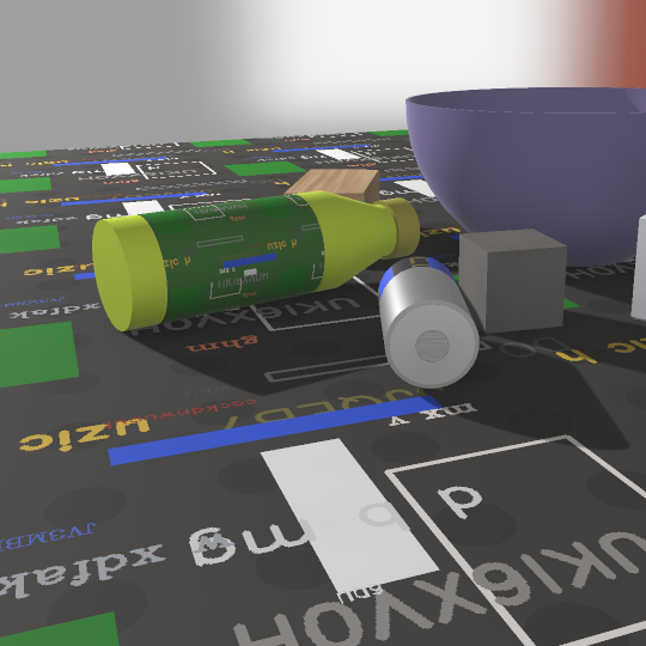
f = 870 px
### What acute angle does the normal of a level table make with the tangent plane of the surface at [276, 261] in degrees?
1

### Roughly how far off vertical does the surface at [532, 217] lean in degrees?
36

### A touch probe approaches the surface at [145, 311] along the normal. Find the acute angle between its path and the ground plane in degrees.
30

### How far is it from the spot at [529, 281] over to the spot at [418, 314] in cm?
8.0

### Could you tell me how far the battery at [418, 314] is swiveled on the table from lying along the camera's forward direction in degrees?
2

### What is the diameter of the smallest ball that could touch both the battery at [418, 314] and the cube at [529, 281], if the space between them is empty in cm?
1.0

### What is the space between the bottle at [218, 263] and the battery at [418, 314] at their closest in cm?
4.8

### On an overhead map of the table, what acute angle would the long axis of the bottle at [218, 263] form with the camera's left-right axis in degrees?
32

